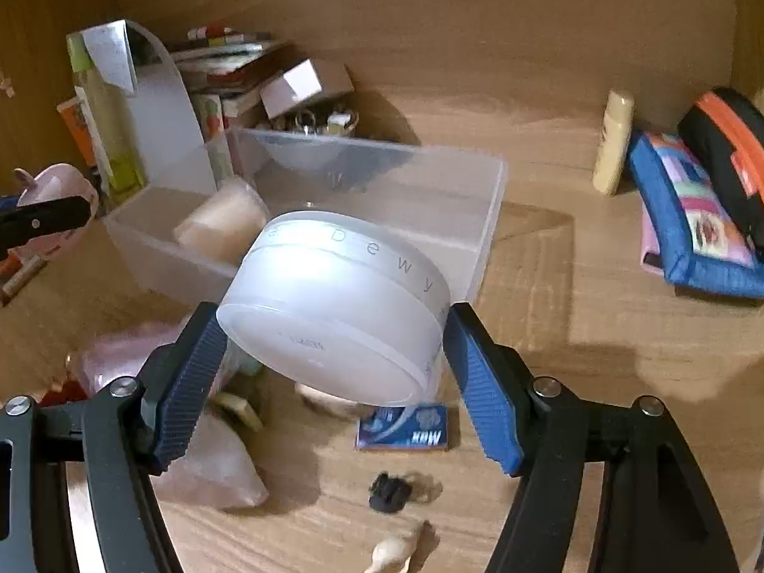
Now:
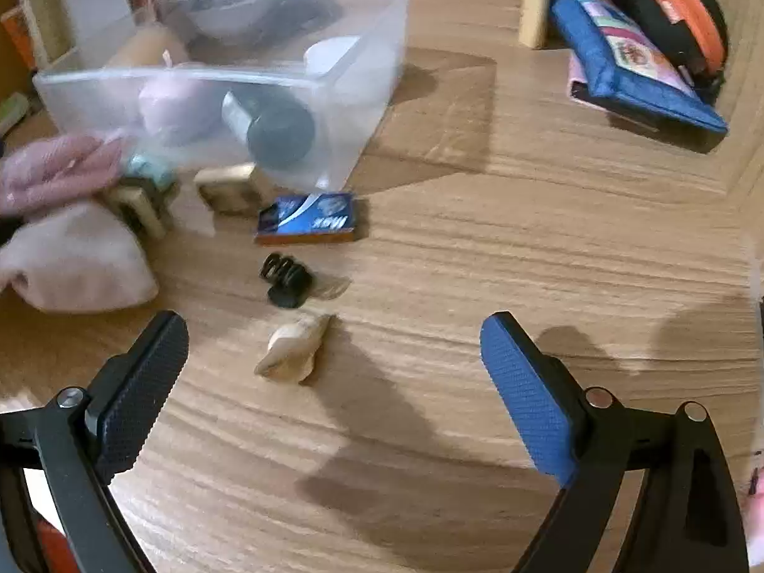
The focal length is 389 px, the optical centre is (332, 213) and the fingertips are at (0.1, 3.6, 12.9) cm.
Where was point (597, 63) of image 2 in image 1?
[675, 250]
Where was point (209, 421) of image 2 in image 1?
out of view
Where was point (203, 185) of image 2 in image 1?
[306, 397]
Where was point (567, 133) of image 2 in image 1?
[638, 313]
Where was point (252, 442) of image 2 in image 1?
out of view
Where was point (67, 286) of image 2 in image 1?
[185, 497]
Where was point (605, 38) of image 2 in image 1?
[683, 215]
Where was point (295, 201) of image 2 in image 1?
[393, 412]
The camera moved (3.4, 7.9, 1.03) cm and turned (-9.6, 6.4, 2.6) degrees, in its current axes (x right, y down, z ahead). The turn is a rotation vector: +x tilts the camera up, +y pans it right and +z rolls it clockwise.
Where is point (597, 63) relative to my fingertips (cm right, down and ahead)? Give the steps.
Same point in image 1: (675, 250)
Lens distortion: too large to triangulate
Estimated depth ≈ 19.6 cm
Right of the camera ≈ 17.3 cm
Down from the camera ≈ -9.8 cm
Offset = (right, down, depth) − fingertips = (17.3, -9.8, 19.6) − (0.1, 3.6, 12.9) = (17.2, -13.4, 6.7) cm
Between the fingers? no
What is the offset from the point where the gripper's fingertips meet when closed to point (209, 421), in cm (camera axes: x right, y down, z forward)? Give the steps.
Same point in image 1: out of view, so can't triangulate
Estimated depth ≈ 12.8 cm
Right of the camera ≈ -4.7 cm
Down from the camera ≈ 7.9 cm
Offset = (right, down, depth) − fingertips = (-4.7, 7.9, 12.8) − (0.1, 3.6, 12.9) = (-4.8, 4.3, -0.1) cm
Between the fingers? no
